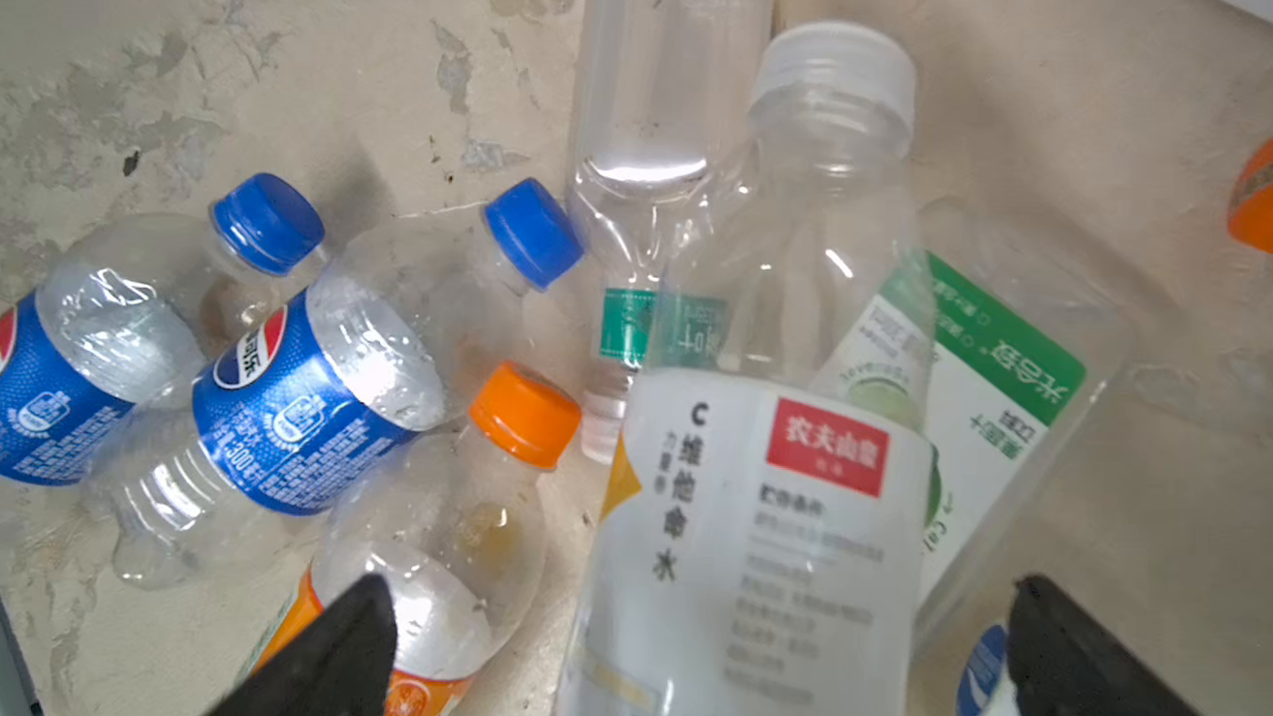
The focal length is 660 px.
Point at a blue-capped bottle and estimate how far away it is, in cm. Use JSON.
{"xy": [225, 465], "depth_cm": 18.2}
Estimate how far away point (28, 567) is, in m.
0.249
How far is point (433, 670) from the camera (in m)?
0.170
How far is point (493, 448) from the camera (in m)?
0.190
